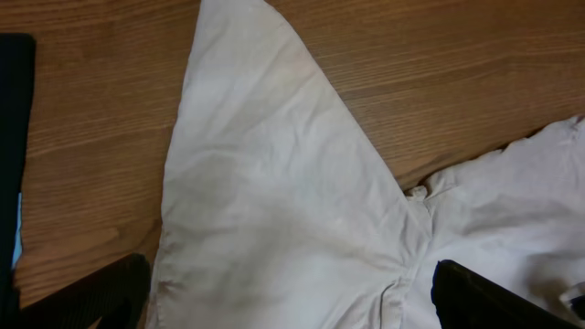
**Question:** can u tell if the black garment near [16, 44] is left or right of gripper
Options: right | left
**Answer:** left

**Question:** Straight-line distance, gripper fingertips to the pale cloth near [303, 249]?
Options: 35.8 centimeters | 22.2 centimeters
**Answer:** 22.2 centimeters

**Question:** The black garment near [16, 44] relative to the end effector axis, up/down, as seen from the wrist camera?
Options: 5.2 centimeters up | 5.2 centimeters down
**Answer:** 5.2 centimeters up

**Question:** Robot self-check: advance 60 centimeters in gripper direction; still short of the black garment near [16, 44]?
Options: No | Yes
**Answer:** No

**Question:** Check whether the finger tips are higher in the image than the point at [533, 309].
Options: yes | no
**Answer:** yes

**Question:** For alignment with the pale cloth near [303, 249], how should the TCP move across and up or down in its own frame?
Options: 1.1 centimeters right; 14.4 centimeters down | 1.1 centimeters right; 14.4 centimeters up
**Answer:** 1.1 centimeters right; 14.4 centimeters down

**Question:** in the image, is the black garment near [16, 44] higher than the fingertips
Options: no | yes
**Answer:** yes

